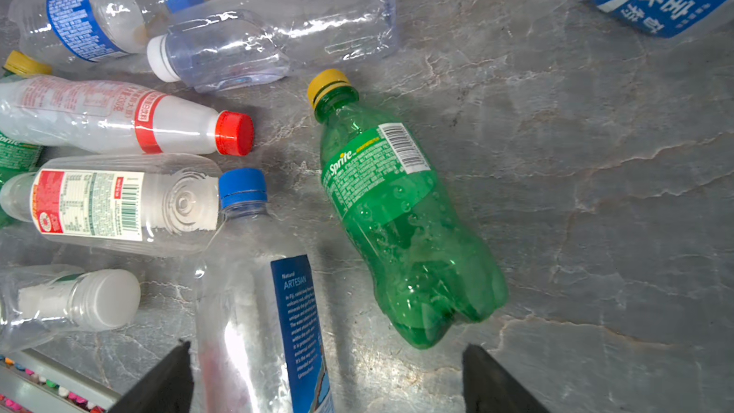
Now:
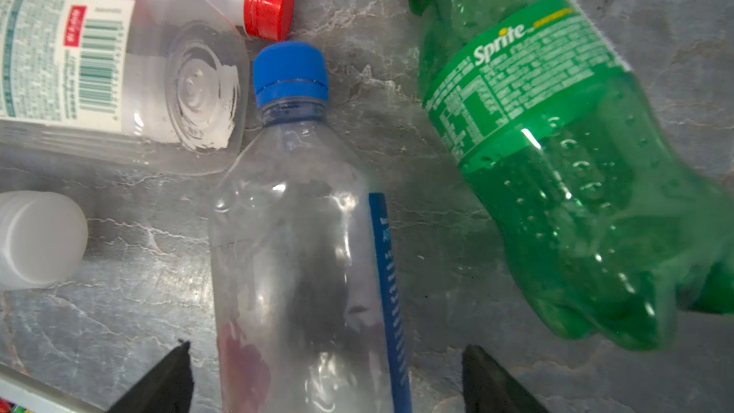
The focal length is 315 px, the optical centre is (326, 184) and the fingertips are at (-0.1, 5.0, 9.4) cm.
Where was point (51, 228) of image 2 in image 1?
[118, 291]
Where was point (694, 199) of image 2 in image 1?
[453, 251]
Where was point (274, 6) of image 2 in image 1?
[233, 138]
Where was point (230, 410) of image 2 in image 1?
[210, 408]
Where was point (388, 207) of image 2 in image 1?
[315, 261]
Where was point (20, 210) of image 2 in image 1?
[101, 282]
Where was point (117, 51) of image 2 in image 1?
[137, 200]
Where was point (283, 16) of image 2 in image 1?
[241, 141]
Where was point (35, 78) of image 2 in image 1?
[102, 215]
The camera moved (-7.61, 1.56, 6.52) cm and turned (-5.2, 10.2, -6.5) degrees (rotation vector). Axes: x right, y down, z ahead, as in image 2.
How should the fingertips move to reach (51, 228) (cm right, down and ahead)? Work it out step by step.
Match in image 1: (118, 291)
Lens distortion: small
Without the rotation = (118, 291) rotated by (5.2, -10.2, 6.5) degrees = (21, 243)
Disparity in x = 21 - 51 = -30 px
Pixels from centre = 21 - 326 = -305 px
Depth = (focal length * move right - pixels from centre * move ahead) / disparity = (315 * (-7.61) - (-305) * 6.52) / (-30) = (-2397.15 - (-1988.6)) / (-30) = -408.55 / (-30) = 13.6 cm
Right of the camera = (x - centre x) * depth / focal length = (51 - 326) * 13.6 / 315 = -11.9 cm
Down from the camera = (y - centre y) * depth / focal length = (228 - 184) * 13.6 / 315 = 1.9 cm
Offset = (right, down, depth) - fingertips = (-11.9, 1.9, 13.6) - (-0.1, 5.0, 9.4) = (-11.8, -3.1, 4.2) cm
Between the fingers? no
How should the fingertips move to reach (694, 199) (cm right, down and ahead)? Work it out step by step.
Match in image 1: (453, 251)
Lens distortion: small
Without the rotation = (453, 251) rotated by (5.2, -10.2, 6.5) degrees = (384, 229)
Disparity in x = 384 - 694 = -310 px
Pixels from centre = 384 - 326 = 58 px
Depth = (focal length * move right - pixels from centre * move ahead) / disparity = (315 * (-7.61) - 58 * 6.52) / (-310) = (-2397.15 - 378.16) / (-310) = -2775.31 / (-310) = 9.0 cm
Right of the camera = (x - centre x) * depth / focal length = (694 - 326) * 9.0 / 315 = 10.5 cm
Down from the camera = (y - centre y) * depth / focal length = (199 - 184) * 9.0 / 315 = 0.4 cm
Offset = (right, down, depth) - fingertips = (10.5, 0.4, 9.0) - (-0.1, 5.0, 9.4) = (10.6, -4.6, -0.4) cm
Between the fingers? no
